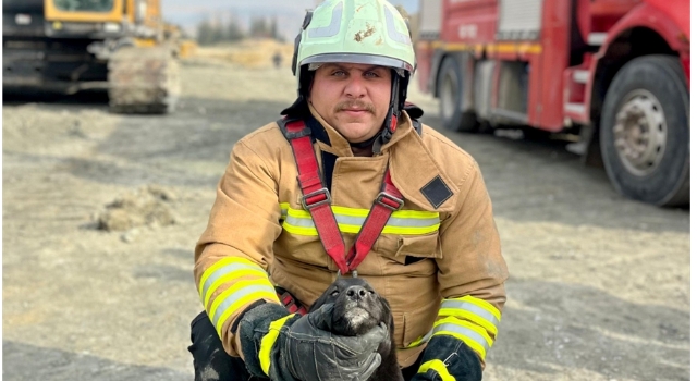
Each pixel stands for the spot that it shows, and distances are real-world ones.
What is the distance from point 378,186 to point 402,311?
0.41 m

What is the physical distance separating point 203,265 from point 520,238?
409 cm

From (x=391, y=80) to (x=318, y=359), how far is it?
3.51 feet

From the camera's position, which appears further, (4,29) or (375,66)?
(4,29)

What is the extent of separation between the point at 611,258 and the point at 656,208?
1.51m

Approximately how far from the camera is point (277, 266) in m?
2.82

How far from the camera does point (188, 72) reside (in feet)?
78.3

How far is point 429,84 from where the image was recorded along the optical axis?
44.4ft

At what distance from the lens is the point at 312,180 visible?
8.33 ft

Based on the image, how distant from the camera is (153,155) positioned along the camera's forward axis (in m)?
9.33

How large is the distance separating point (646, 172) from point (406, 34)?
4.86 m

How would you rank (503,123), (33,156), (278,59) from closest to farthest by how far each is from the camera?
(33,156) < (503,123) < (278,59)

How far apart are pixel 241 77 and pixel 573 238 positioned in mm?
16666

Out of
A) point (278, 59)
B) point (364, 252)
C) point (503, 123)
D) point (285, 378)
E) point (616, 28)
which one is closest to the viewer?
point (285, 378)

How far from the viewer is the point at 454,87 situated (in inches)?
480

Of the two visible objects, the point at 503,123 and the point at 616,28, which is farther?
the point at 503,123

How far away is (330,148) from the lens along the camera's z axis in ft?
8.64

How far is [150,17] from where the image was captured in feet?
54.8

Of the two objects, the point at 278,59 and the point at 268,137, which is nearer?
the point at 268,137

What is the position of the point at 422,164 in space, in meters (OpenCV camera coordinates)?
(0.23, -0.08, 2.63)

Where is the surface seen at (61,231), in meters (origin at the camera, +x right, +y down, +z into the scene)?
(-2.02, 0.29, 6.02)

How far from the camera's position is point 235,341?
2.27m

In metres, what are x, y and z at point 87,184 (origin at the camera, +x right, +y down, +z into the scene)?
(-2.33, -0.05, 7.65)
